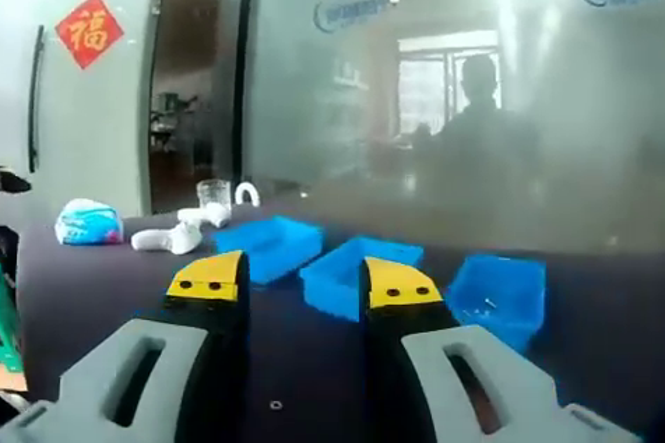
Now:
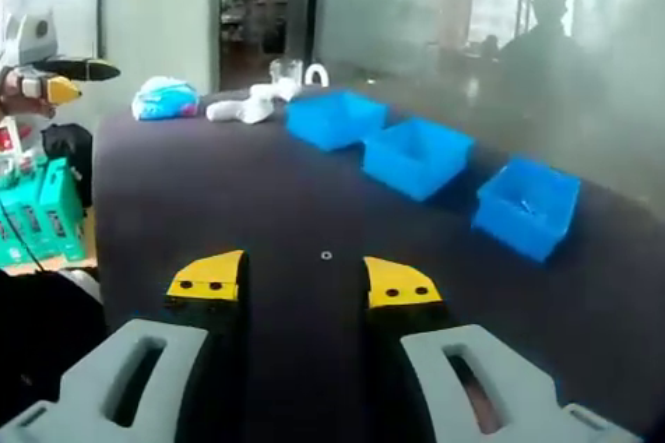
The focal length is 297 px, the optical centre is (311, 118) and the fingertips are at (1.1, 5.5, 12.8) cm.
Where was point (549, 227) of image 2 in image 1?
[524, 322]
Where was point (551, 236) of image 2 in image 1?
[527, 331]
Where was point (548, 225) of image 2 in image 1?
[522, 321]
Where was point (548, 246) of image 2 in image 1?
[527, 341]
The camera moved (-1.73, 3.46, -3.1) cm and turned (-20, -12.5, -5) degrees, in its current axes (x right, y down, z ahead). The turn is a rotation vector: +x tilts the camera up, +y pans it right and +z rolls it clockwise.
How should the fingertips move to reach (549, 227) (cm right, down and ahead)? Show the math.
Same point in image 1: (524, 322)
Lens distortion: too large to triangulate
Depth by eye: about 21.9 cm
Right of the camera: about 24.8 cm
Down from the camera: about 11.3 cm
Offset = (right, down, depth) - fingertips = (24.8, 11.3, 21.9) - (1.1, 5.5, 12.8) = (23.7, 5.8, 9.1) cm
Between the fingers? no
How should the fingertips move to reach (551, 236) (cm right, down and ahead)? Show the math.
Same point in image 1: (527, 331)
Lens distortion: too large to triangulate
Depth by eye: about 21.4 cm
Right of the camera: about 24.9 cm
Down from the camera: about 12.3 cm
Offset = (right, down, depth) - fingertips = (24.9, 12.3, 21.4) - (1.1, 5.5, 12.8) = (23.8, 6.8, 8.6) cm
Between the fingers? no
